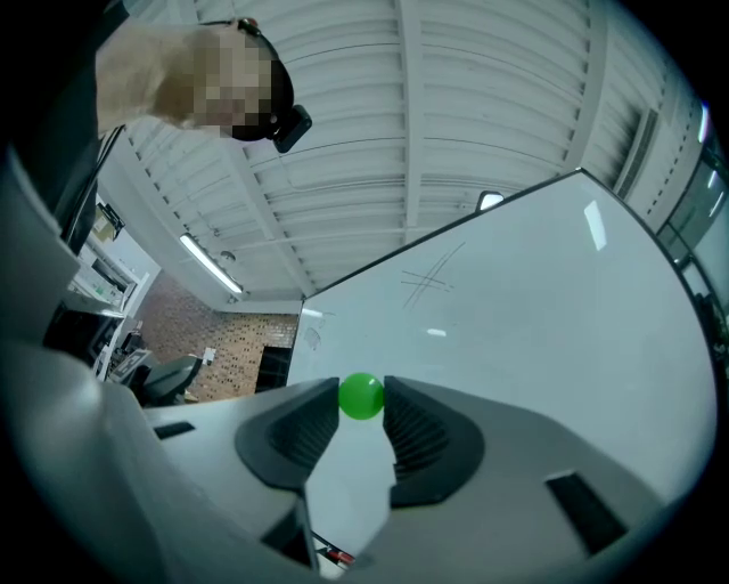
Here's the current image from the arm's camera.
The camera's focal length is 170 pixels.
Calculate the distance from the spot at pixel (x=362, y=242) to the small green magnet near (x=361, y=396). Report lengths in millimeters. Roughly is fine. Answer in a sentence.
From the spot at pixel (x=362, y=242) to the small green magnet near (x=361, y=396) it is 1967 millimeters.
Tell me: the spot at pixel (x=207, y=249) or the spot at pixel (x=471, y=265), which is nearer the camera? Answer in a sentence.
Checking the spot at pixel (x=207, y=249) against the spot at pixel (x=471, y=265), the one with less depth is the spot at pixel (x=471, y=265).
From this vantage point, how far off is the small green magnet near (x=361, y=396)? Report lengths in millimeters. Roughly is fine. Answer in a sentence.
From where the picture was taken, the small green magnet near (x=361, y=396) is about 101 millimeters away.
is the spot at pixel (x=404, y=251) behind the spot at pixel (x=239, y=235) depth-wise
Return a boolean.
false
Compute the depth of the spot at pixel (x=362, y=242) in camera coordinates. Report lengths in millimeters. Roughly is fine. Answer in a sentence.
Measured from the camera, the spot at pixel (x=362, y=242) is 1967 millimeters away.
